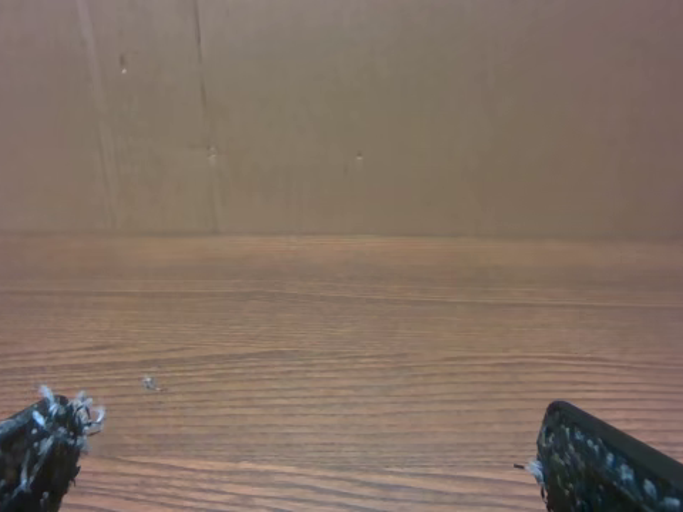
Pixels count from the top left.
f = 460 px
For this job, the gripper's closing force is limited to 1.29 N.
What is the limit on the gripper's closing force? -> The closing force is limited to 1.29 N.
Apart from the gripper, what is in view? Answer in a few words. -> Wood-grain surface, brown wall, small greyish scrap
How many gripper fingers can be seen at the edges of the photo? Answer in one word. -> Two
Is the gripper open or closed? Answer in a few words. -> Open, spread wide apart
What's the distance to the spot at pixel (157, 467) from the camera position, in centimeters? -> 29 cm
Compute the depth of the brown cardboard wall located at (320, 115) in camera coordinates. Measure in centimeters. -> 57 cm
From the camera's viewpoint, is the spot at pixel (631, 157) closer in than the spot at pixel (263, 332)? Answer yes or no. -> no
